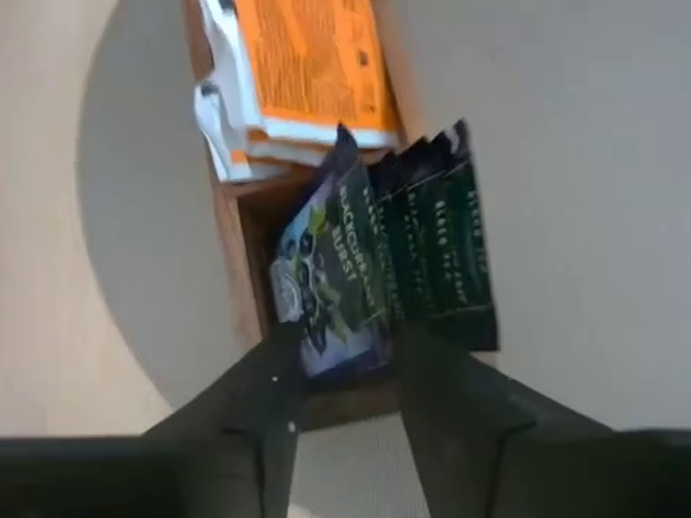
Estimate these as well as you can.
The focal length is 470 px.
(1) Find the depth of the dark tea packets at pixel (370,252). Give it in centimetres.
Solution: It's about 12.5 centimetres away.
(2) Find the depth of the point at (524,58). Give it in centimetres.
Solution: It's about 22.5 centimetres away.
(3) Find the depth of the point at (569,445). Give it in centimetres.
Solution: It's about 5.3 centimetres away.
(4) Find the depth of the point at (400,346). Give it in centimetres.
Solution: It's about 10.1 centimetres away.
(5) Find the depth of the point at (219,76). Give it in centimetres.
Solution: It's about 12.4 centimetres away.
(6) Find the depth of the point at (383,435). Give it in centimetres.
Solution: It's about 18.8 centimetres away.
